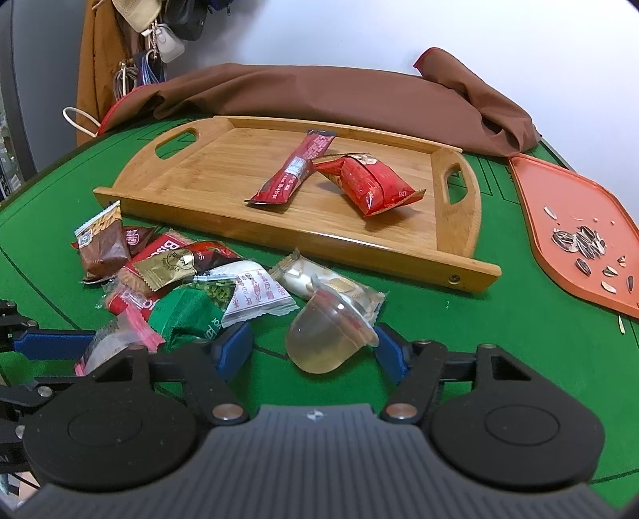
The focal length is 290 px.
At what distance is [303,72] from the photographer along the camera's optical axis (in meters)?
0.473

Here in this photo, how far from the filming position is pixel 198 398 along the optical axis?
0.061 meters

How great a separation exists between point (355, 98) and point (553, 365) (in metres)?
0.472

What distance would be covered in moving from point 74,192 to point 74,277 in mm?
203

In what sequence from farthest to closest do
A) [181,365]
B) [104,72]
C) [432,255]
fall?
1. [104,72]
2. [432,255]
3. [181,365]

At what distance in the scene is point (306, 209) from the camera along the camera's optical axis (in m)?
0.250

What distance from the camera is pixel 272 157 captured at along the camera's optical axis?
0.332 metres

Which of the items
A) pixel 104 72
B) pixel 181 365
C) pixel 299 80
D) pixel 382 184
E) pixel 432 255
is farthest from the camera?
pixel 104 72

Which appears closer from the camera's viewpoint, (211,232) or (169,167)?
(211,232)

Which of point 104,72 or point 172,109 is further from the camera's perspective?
point 104,72

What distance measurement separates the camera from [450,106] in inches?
17.73

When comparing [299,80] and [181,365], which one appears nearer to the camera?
[181,365]

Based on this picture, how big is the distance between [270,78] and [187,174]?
0.955 feet

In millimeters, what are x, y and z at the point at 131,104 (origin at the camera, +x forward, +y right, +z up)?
(468, -378, 307)

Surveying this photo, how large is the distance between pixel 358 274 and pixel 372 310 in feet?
0.134

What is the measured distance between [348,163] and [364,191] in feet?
0.109

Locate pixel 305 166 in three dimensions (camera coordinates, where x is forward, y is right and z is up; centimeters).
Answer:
(28.2, -1.0, 8.5)

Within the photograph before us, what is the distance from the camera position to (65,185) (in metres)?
0.327

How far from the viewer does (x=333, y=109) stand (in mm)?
448

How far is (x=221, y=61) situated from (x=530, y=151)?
3.648ft

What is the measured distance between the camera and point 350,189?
0.242 meters

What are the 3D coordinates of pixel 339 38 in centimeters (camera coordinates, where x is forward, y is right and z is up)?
(79.7, 7.7, 71.3)

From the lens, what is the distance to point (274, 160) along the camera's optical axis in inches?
12.78
